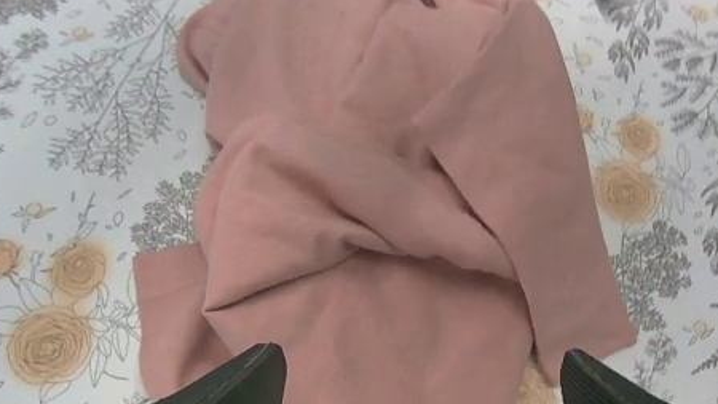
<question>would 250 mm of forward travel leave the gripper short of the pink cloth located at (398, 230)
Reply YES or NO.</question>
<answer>NO</answer>
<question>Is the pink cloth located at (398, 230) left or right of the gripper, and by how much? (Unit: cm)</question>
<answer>1.1 cm to the left, more or less.</answer>
